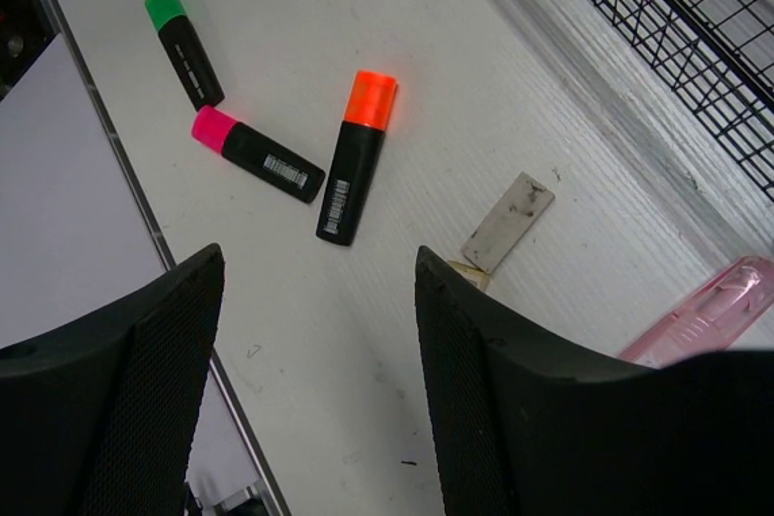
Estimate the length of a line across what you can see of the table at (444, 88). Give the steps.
Real span ≈ 32.0 cm
Edges: (158, 219), (601, 17)
Apparent span = √((601 − 158)² + (219 − 17)²) = 487 px
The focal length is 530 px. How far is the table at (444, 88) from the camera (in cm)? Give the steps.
Distance from the camera = focal length × real span / apparent span = 530 × 32.0 / 487 = 34.8 cm
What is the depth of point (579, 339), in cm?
26.8
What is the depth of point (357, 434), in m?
0.32
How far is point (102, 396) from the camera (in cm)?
7.4
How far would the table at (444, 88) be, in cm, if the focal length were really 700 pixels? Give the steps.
Distance from the camera = focal length × real span / apparent span = 700 × 32.0 / 487 = 46.0 cm
